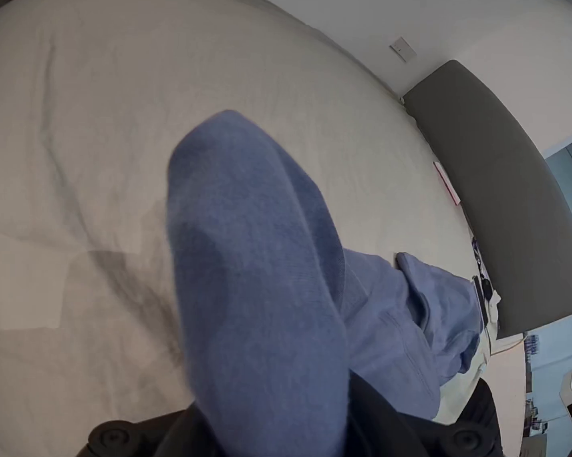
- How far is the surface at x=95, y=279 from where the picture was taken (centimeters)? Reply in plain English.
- Its depth is about 9.0 centimeters.
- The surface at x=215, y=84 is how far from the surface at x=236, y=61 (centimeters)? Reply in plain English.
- That's roughly 9.7 centimeters.
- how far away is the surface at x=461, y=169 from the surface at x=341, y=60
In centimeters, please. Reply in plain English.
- roughly 75.8 centimeters
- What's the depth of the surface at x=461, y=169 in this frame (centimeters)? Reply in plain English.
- Roughly 88.3 centimeters from the viewpoint.
